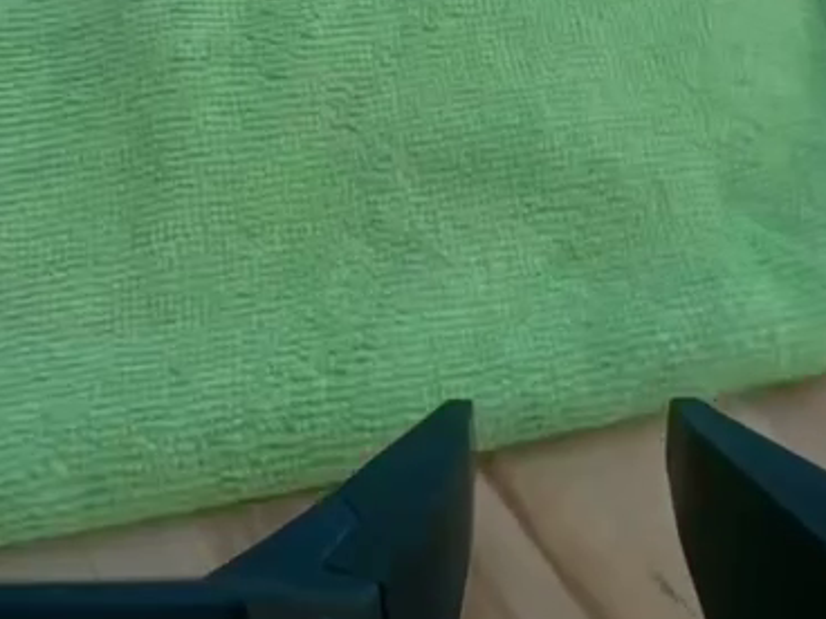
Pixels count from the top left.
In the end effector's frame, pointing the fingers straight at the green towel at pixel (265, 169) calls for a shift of 2.3 inches to the left and 1.2 inches up.
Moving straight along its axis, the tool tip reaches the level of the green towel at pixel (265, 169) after 1.9 inches.
